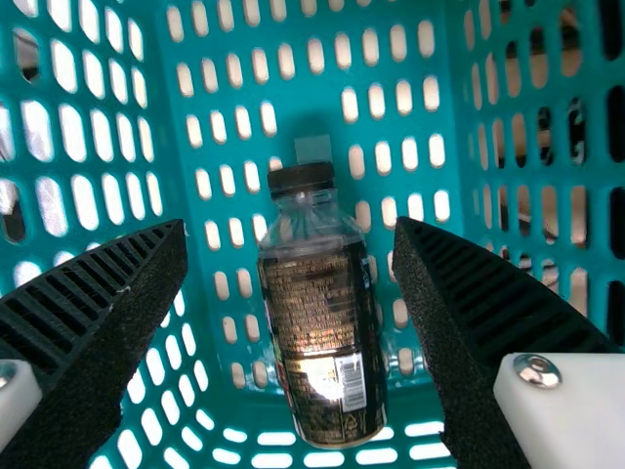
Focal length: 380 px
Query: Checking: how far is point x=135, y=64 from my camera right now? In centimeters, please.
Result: 23.4 cm
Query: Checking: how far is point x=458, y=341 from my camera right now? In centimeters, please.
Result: 8.2 cm
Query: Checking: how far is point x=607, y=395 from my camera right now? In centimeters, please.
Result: 6.2 cm
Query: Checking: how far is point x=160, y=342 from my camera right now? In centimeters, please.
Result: 23.2 cm
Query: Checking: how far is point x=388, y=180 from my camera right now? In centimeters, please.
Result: 26.2 cm
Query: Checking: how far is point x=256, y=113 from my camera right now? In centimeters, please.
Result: 26.2 cm
